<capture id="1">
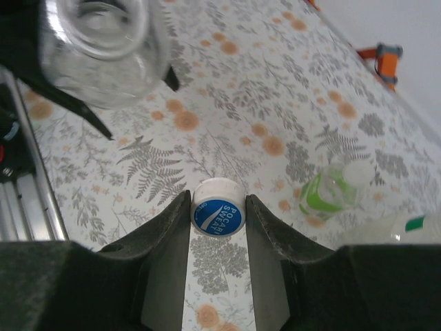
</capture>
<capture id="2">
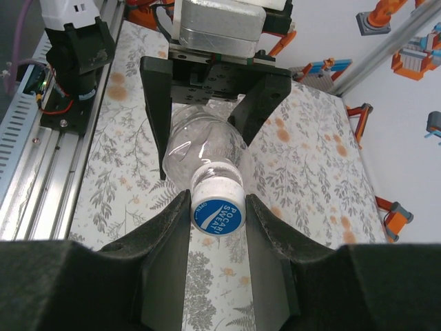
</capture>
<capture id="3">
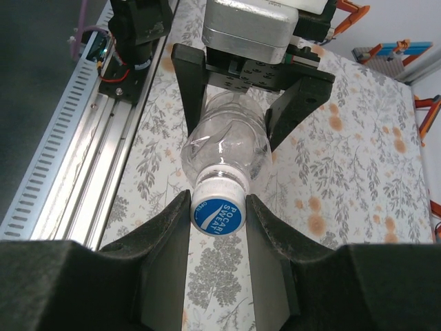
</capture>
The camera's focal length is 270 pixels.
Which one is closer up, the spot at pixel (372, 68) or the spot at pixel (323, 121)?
spot at pixel (323, 121)
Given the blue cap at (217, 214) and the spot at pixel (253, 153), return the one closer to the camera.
blue cap at (217, 214)
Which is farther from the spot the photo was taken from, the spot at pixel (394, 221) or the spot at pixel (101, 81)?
spot at pixel (394, 221)
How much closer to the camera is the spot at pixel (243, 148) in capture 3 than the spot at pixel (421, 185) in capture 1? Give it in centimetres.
33.8
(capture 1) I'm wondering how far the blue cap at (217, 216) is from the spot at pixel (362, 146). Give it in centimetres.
49.9
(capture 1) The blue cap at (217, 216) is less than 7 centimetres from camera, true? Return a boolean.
False
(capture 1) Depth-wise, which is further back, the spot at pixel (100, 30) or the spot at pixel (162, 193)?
spot at pixel (162, 193)
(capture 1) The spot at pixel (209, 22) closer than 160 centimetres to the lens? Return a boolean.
True
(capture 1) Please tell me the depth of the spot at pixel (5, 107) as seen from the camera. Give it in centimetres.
48.0
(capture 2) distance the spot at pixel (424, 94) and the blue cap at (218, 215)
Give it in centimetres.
80.5
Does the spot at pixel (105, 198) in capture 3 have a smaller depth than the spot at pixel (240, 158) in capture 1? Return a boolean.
True
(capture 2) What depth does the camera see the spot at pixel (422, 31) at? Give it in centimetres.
73.3
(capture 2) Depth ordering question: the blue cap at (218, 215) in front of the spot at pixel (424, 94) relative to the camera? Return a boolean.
True
